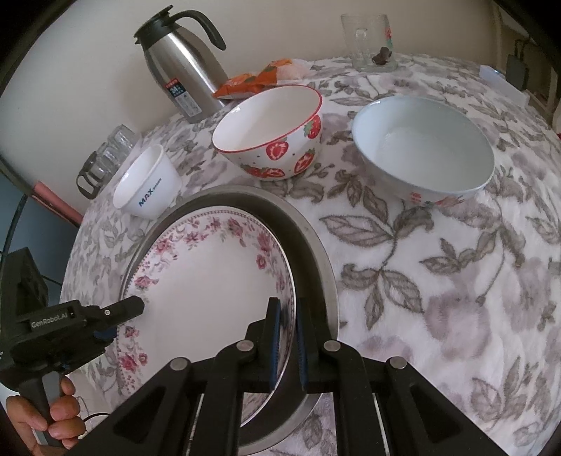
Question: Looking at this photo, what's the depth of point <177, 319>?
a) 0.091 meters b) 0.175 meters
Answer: b

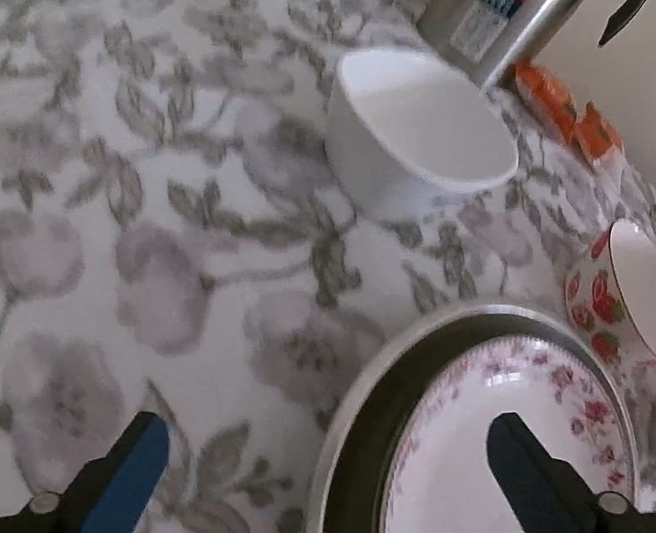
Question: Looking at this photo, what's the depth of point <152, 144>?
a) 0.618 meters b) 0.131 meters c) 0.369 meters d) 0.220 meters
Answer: d

